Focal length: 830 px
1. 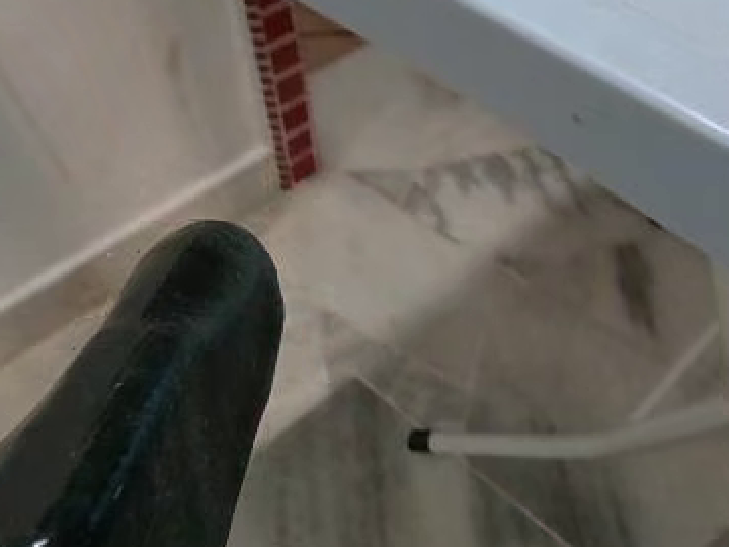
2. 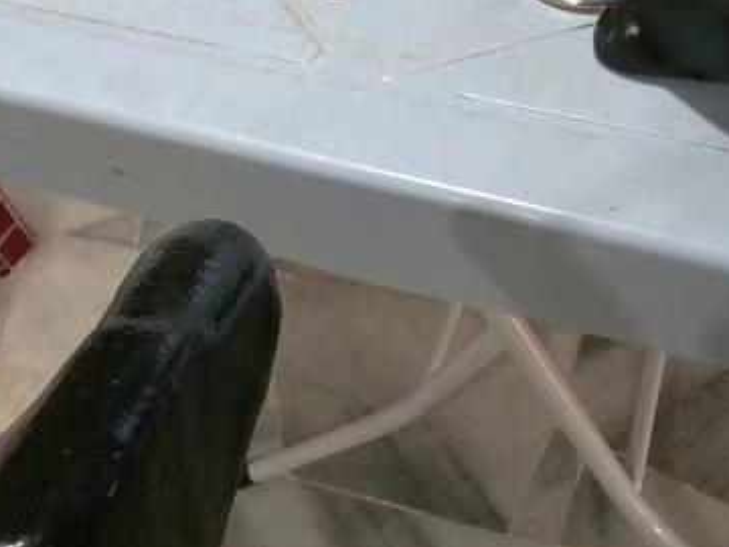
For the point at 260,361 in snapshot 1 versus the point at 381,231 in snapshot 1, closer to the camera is the point at 260,361 in snapshot 1.
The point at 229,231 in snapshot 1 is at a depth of 4 inches.
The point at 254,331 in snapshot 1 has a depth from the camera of 4 inches.
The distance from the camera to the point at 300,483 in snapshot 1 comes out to 37 inches.
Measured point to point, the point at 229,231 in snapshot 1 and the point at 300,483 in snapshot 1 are 34 inches apart.
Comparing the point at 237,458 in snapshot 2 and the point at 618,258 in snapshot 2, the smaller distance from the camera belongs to the point at 237,458 in snapshot 2.
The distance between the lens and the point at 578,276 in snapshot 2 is 7 inches.
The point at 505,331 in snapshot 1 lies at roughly 40 inches from the camera.
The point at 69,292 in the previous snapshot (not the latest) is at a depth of 42 inches.
